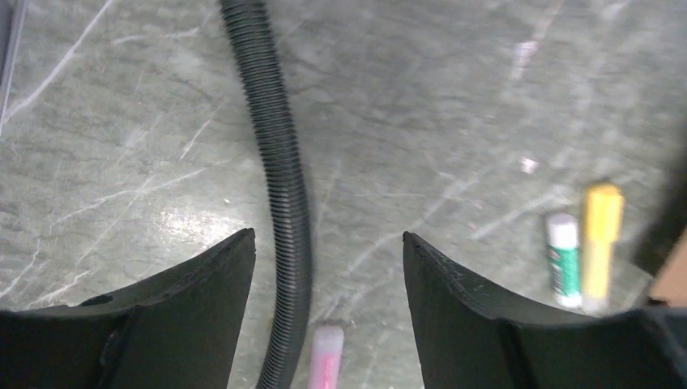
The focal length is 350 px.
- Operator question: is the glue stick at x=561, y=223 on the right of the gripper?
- yes
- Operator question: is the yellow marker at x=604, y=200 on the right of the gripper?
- yes
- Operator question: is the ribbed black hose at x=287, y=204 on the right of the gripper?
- no
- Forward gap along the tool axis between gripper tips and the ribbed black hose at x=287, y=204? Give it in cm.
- 5.2 cm
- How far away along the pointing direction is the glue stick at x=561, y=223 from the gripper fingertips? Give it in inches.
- 2.9 in
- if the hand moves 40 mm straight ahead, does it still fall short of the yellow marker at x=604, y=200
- yes
